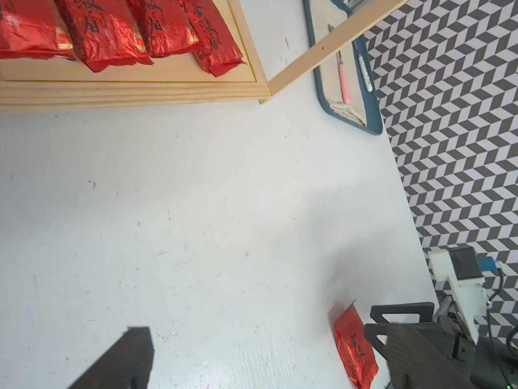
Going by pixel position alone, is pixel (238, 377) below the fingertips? Yes.
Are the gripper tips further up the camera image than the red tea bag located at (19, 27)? No.
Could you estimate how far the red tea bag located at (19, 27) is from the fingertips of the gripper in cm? It's 23.4 centimeters.
